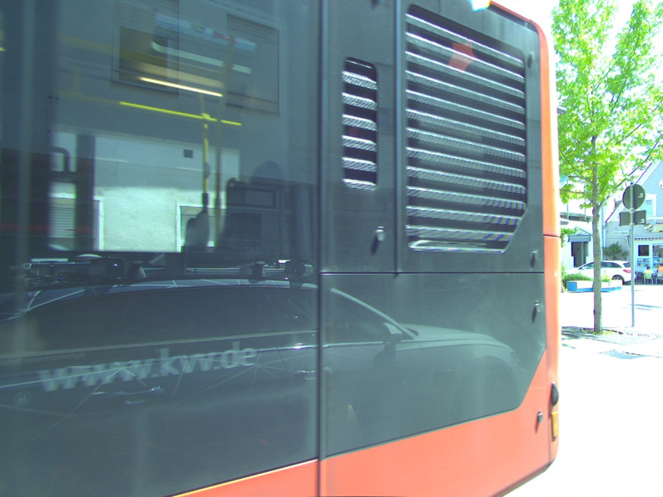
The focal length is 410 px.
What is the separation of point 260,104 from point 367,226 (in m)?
0.64

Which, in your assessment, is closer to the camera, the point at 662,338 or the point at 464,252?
the point at 464,252

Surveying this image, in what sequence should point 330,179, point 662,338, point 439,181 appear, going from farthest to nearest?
point 662,338 → point 330,179 → point 439,181

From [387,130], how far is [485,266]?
828 millimetres

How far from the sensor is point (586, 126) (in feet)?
7.75

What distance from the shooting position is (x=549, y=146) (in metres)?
2.30

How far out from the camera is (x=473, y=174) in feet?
6.75

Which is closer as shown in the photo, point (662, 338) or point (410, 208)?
point (410, 208)

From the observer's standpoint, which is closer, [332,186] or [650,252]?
[332,186]

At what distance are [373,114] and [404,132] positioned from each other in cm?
15

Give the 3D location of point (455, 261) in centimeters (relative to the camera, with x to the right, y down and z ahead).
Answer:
(58, 6, 186)

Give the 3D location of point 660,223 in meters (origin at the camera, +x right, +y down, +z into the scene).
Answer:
(22.64, -1.64, 26.55)

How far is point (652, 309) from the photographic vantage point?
1120 cm

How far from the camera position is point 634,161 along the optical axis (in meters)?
8.72

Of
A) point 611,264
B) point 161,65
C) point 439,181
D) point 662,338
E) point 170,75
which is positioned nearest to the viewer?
point 161,65

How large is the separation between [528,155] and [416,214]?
0.91 meters

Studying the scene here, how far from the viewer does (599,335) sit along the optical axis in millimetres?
7875

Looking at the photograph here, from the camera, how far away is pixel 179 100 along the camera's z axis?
4.34 ft

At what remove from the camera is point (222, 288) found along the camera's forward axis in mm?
3293

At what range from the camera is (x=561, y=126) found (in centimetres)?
229

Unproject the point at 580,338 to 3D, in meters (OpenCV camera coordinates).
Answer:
(4.76, 1.65, 7.46)

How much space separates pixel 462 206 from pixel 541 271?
665 millimetres

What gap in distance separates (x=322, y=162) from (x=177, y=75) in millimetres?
897
